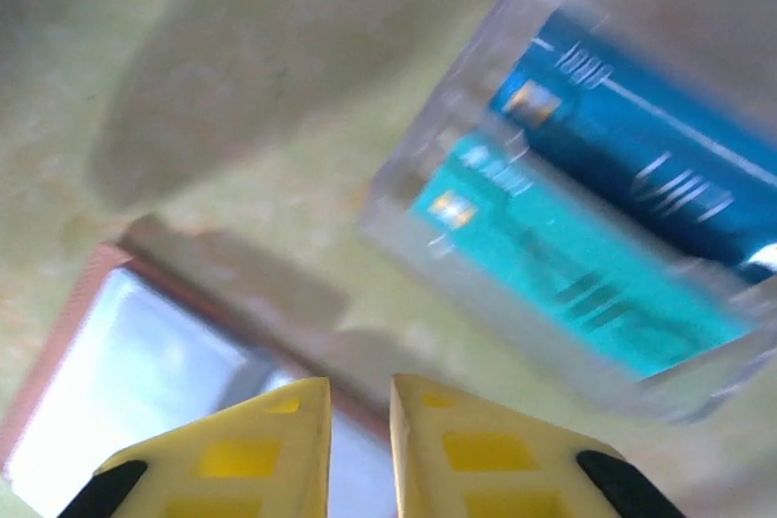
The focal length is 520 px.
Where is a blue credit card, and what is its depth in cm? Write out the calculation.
Pixel: (632, 132)
Opposite edges: (619, 208), (695, 93)
Apparent span = √((695 - 619)² + (208 - 93)²) = 138 px
True span ≈ 3.6 cm
Depth = focal length × true span / apparent span = 520 × 3.6 / 138 = 13.6 cm
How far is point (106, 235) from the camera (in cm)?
20.8
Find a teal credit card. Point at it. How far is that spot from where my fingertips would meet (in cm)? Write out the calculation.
Where the fingertips would meet: at (361, 401), depth ≈ 9.3 cm
Teal credit card: at (572, 266), depth ≈ 14.5 cm
Forward = object depth - fingertip depth = 14.5 - 9.3 = 5.2 cm
Right of the fingertips ≈ 6.0 cm
Down from the fingertips ≈ -1.7 cm
Total distance = √(forward² + right² + down²) = √(5.2² + 6.0² + (-1.7)²) = 8.1 cm
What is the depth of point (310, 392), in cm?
8.3
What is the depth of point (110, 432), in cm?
19.4
